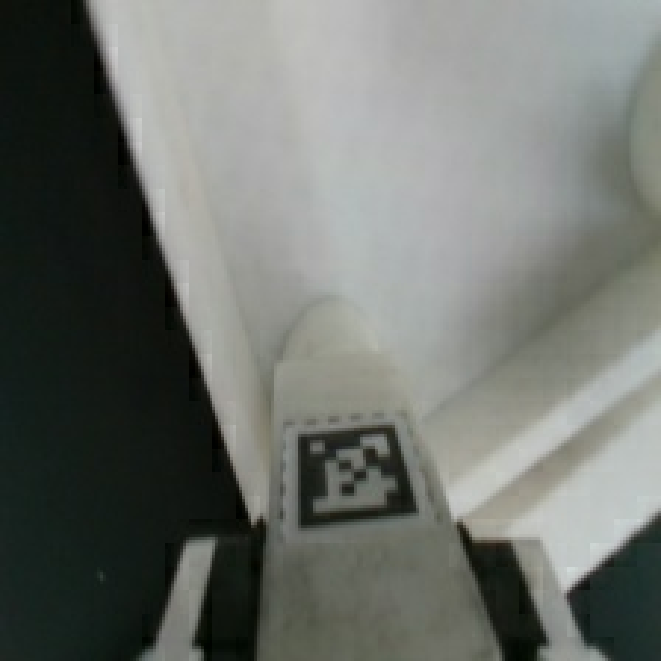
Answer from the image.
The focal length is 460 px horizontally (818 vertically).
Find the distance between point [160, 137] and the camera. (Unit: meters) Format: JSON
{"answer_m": 0.106}
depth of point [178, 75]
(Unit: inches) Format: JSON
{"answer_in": 5.0}
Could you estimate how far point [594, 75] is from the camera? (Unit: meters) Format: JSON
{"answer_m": 0.136}
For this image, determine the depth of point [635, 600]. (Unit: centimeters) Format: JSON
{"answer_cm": 17.2}
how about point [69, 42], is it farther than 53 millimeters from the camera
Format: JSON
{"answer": true}
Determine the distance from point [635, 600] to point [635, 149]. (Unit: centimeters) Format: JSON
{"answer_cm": 9.5}
